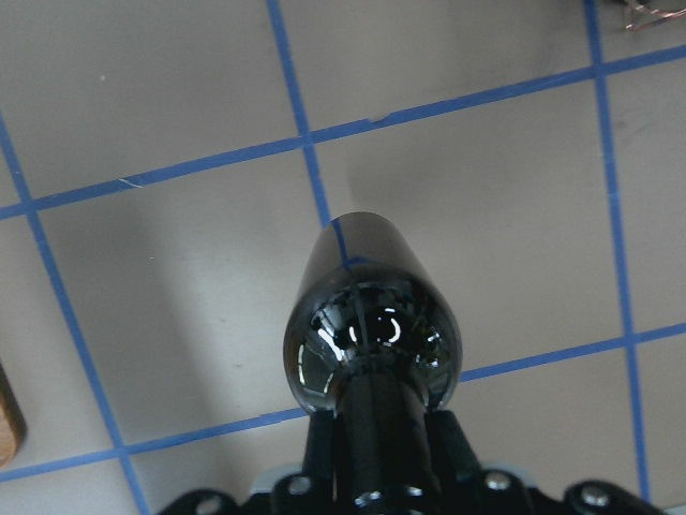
(1) Checking: how far is the surface at (x=550, y=295) from my camera right now, in centimetres? Roughly is fine. Answer in JSON.
Solution: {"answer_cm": 44}
(2) What's the camera depth reading for the surface at (x=54, y=417), in centimetres? Roughly is fine. Answer in JSON.
Solution: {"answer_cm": 46}
(3) Need depth of the surface at (x=232, y=174) from the camera. In centimetres, please. Roughly is fine. Answer in JSON.
Solution: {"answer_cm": 41}
(4) Which is farther from the spot the photo was taken from, the surface at (x=35, y=442) or the surface at (x=302, y=107)? Answer in JSON.
Solution: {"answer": "surface at (x=35, y=442)"}
